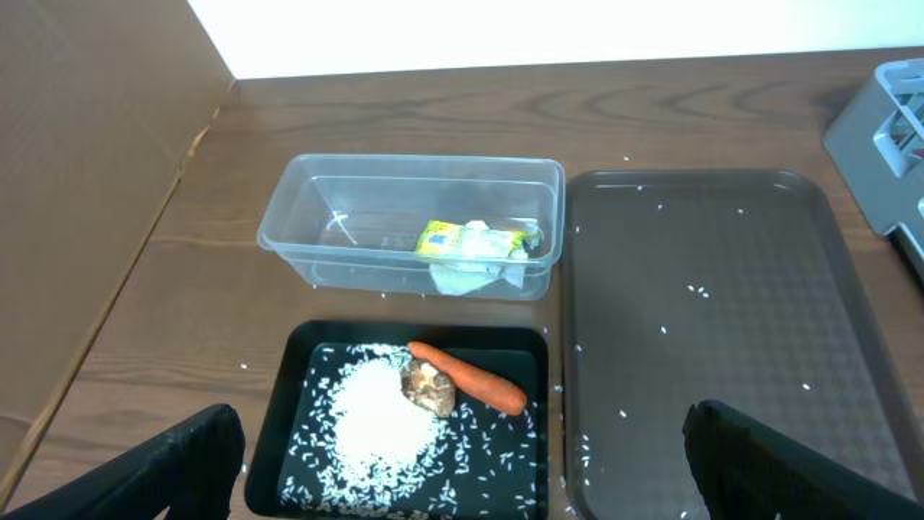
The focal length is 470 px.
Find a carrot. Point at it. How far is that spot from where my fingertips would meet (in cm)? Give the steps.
Where the fingertips would meet: pixel (460, 426), depth ≈ 9.5 cm
Carrot: pixel (477, 382), depth ≈ 45.7 cm
Forward = object depth − fingertip depth = 45.7 − 9.5 = 36.2 cm
Right of the fingertips ≈ 1.2 cm
Down from the fingertips ≈ 8.5 cm
Distance = √(forward² + right² + down²) = √(36.2² + 1.2² + 8.5²) = 37.2 cm
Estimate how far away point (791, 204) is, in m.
0.546
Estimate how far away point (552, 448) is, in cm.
44.0
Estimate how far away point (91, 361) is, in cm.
55.4
